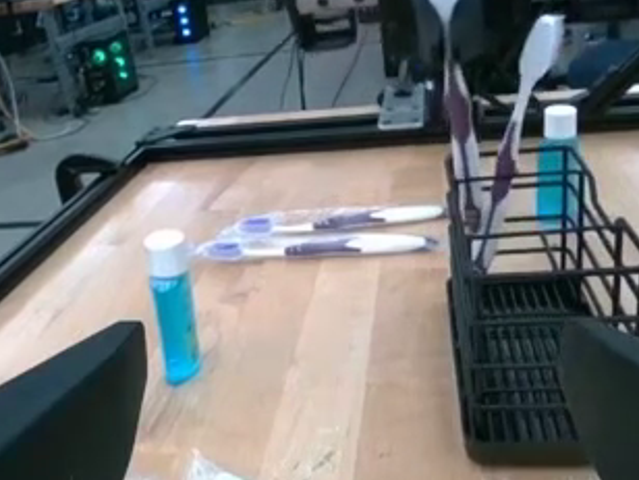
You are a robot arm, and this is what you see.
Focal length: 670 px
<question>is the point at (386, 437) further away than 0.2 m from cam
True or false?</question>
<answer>true</answer>
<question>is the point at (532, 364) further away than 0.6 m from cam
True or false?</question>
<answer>false</answer>
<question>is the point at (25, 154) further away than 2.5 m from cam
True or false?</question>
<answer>true</answer>
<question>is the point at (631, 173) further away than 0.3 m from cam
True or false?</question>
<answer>true</answer>
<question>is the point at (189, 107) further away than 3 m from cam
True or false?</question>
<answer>true</answer>
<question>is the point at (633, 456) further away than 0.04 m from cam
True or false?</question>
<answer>true</answer>
